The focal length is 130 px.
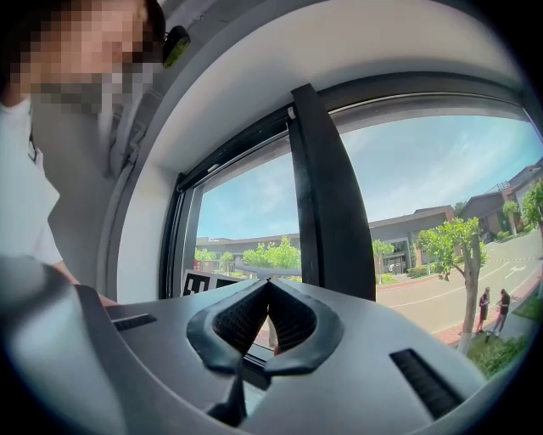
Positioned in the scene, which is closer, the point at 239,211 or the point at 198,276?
the point at 198,276

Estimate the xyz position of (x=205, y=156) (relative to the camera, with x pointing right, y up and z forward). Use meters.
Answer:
(-0.381, 0.356, 0.692)

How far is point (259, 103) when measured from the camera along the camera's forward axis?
0.41m

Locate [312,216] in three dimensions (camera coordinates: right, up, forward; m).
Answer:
(0.087, -0.002, 0.244)

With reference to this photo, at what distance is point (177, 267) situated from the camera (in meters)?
0.65

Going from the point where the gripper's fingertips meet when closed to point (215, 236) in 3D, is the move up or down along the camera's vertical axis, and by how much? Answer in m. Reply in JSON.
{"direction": "down", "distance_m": 0.053}

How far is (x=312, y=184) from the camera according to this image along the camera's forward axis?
248mm

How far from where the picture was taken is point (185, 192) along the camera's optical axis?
0.78m

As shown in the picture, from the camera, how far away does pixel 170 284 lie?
1.918ft

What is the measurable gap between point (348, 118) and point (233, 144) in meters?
0.47

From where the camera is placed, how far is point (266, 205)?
48.1 centimetres

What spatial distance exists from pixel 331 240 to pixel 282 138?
1.510 ft

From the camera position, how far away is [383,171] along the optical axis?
322 mm

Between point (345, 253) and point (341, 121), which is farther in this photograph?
point (341, 121)

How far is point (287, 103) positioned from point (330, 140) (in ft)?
1.14

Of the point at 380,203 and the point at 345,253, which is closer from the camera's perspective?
the point at 345,253

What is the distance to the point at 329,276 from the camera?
0.18 m

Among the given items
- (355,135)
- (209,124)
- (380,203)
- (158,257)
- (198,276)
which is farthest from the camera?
(158,257)

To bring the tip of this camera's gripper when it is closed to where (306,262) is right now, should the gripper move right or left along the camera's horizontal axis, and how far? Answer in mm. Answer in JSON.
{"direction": "right", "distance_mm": 79}

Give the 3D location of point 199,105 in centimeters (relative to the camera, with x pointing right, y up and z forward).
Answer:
(-28.2, 44.9, 39.0)

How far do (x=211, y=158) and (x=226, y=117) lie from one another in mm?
201

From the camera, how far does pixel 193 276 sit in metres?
0.17

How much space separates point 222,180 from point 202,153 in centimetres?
21.7

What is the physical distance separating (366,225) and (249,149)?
1.532 ft

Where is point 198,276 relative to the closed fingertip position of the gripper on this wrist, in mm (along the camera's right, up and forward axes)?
(-97, -38, 60)

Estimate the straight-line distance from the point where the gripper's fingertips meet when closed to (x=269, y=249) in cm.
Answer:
34.2

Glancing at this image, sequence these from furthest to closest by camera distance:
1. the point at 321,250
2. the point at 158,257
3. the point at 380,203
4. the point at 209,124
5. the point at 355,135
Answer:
the point at 158,257, the point at 209,124, the point at 355,135, the point at 380,203, the point at 321,250
